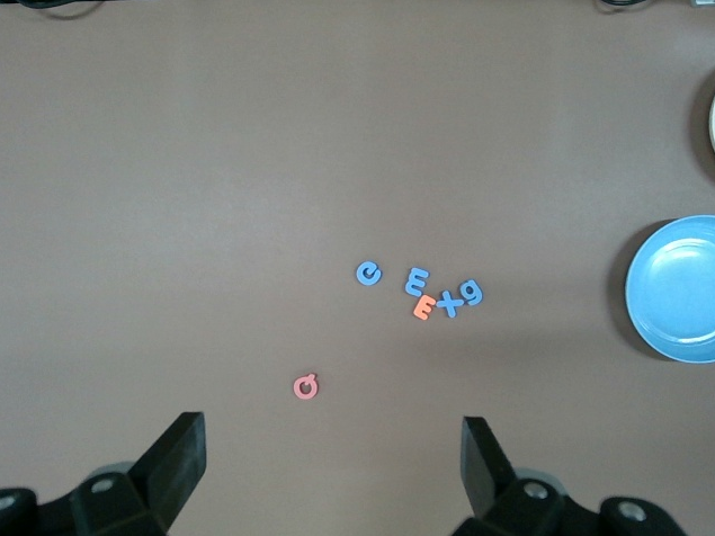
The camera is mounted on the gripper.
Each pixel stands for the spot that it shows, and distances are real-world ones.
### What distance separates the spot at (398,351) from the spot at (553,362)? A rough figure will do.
22 centimetres

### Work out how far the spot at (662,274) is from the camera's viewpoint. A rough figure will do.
59 centimetres

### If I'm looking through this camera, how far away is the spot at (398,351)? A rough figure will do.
61 centimetres

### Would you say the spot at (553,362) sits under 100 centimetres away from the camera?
yes

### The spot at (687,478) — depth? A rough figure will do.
61 centimetres

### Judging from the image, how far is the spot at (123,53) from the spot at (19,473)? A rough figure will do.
62 centimetres

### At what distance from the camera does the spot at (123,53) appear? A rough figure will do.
61 centimetres

